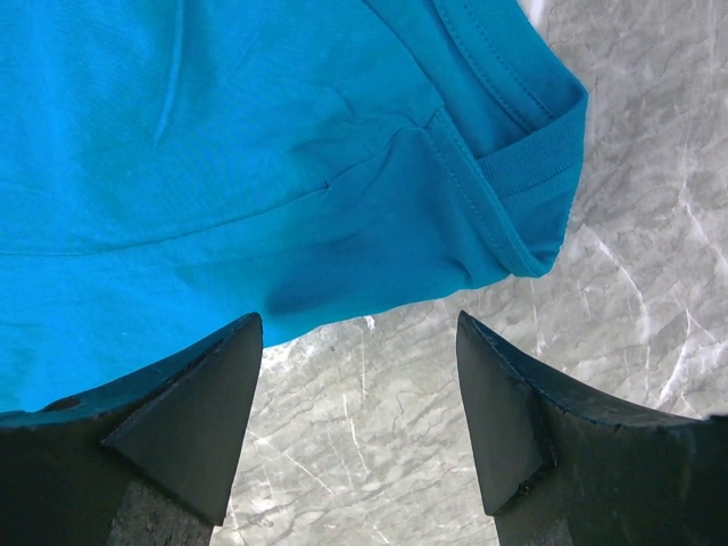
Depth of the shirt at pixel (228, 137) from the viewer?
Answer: Approximately 149 millimetres
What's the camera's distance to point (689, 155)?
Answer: Approximately 166 millimetres
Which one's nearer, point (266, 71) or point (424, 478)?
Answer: Point (266, 71)
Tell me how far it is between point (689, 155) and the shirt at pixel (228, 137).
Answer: Approximately 168 millimetres
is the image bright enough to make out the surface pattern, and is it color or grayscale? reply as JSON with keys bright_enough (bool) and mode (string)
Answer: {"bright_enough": true, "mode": "color"}
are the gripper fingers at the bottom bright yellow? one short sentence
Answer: No, the gripper fingers are black or dark grey.
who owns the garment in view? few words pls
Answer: can't tell from a photo
